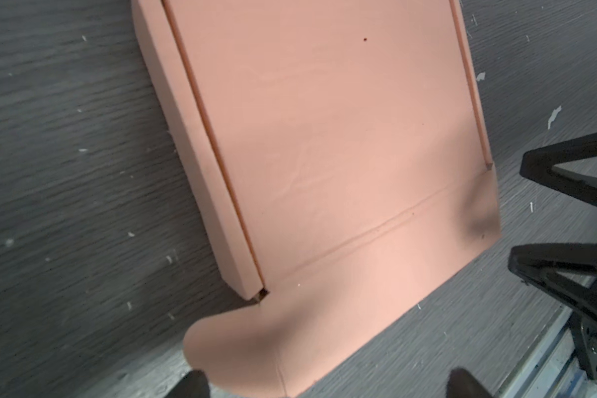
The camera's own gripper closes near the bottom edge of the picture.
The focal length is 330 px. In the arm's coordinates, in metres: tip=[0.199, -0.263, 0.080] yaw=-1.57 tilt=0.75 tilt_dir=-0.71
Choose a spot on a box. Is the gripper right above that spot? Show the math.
Box: pixel (326, 148)
Spot straight below the gripper: (278, 359)
Gap right in the image ≈ 0.017 m
Gap up in the image ≈ 0.072 m
Image right, in the arm's axes = (cos(yaw), sin(yaw)) = (cos(-1.57), sin(-1.57)) = (0.001, -1.000)
Image up, in the arm's axes = (-sin(yaw), cos(yaw)) = (1.000, 0.001)
Move = gap right * image right + gap up * image up = 0.017 * (0.001, -1.000) + 0.072 * (1.000, 0.001) = (0.072, -0.017) m
Goal = tip + move = (0.199, -0.263) + (0.072, -0.017) = (0.271, -0.280) m
Length of the move = sqrt(0.072^2 + (-0.017)^2) = 0.074 m
Lined up (within 0.02 m)? 0.074 >= 0.02, so no
